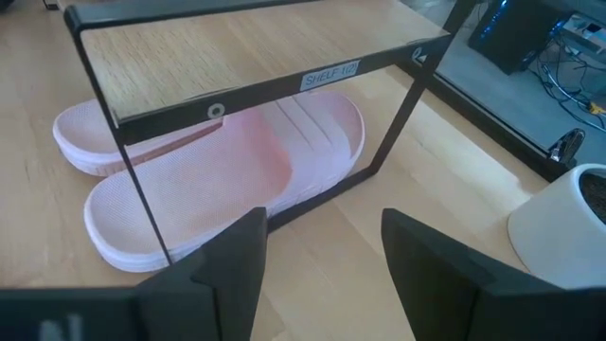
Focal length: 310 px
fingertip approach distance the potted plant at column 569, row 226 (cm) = 11
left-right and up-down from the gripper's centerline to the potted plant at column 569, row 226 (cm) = 19 right, 7 down
